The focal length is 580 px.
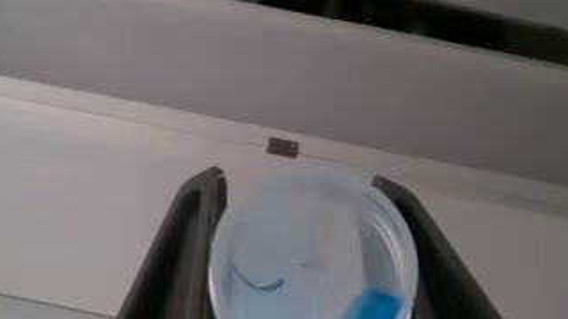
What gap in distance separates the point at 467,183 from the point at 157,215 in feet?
1.540

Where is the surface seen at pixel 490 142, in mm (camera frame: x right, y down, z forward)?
(369, -28, 1071)

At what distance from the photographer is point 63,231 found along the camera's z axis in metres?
0.938

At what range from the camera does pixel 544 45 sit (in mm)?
1491

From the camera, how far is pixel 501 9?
143.8 cm

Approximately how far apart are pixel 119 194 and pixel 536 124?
2.391 ft

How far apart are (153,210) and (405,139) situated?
476 millimetres

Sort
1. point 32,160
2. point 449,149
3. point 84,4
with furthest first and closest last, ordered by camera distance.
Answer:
point 449,149, point 84,4, point 32,160

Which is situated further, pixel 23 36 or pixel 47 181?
pixel 23 36

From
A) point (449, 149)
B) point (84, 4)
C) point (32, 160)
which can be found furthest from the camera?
point (449, 149)

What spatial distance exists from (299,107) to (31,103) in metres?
0.458

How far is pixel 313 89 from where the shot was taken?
3.406 feet

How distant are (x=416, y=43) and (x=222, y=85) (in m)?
0.340

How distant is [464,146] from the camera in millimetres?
1075

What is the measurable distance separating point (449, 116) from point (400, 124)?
86mm

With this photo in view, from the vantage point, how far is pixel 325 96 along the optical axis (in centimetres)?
104.2

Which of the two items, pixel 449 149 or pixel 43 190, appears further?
pixel 449 149

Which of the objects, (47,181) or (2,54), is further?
(2,54)

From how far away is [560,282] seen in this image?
0.901m

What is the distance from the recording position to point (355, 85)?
1034 mm

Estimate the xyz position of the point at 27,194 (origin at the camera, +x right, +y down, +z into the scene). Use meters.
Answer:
(-0.417, 0.056, 0.899)

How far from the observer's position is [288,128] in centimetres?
107.0

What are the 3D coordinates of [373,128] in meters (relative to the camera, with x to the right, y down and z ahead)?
(0.159, -0.054, 1.065)
